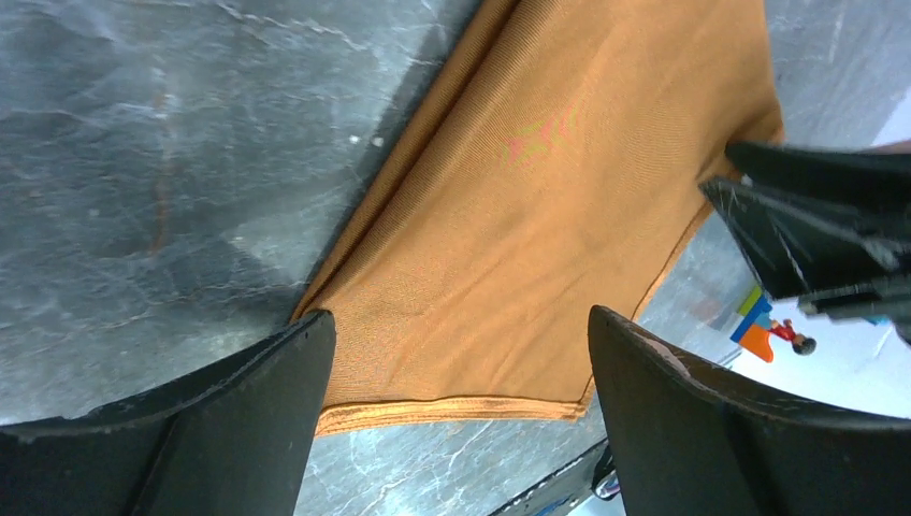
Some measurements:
Would a 3cm advance of the TCP along its approach vector fall short of the soft orange-brown cloth napkin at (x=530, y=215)?
Yes.
I'm aiming for the soft orange-brown cloth napkin: left or right from here?
Right.
